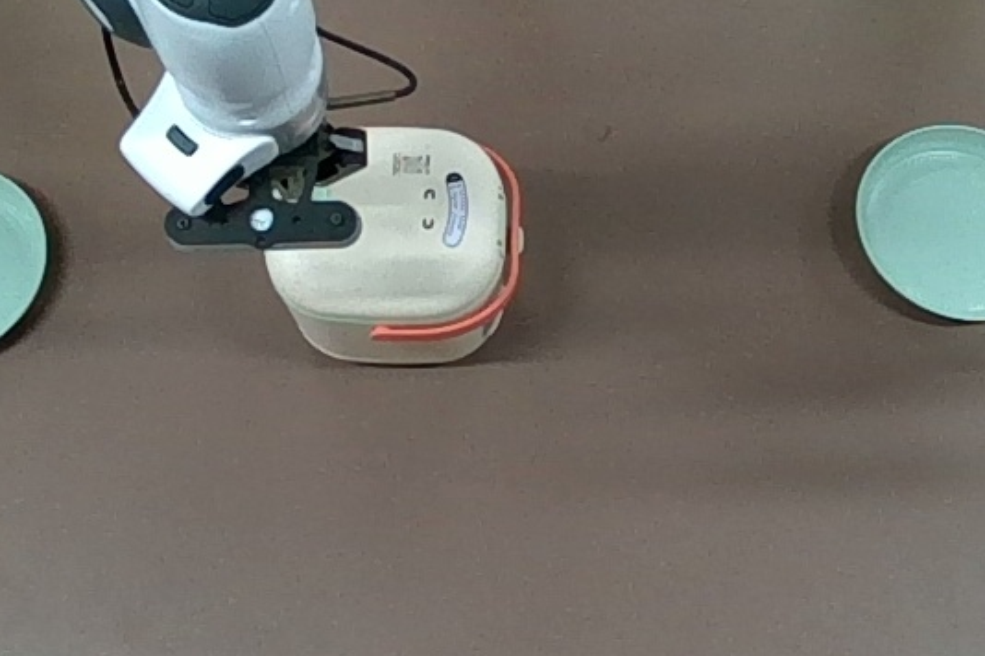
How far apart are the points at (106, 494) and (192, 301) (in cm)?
19.3
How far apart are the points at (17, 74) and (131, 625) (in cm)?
56.8
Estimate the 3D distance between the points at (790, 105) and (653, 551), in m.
0.466
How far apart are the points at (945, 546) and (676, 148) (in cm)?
43.8
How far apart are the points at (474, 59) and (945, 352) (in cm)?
53.0
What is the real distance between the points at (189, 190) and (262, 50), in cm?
13.5
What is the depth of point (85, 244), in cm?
116.8
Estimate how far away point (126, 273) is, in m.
1.159
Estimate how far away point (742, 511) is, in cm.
106.1
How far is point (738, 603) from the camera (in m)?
1.031
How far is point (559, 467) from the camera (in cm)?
108.1
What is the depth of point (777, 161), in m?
1.182
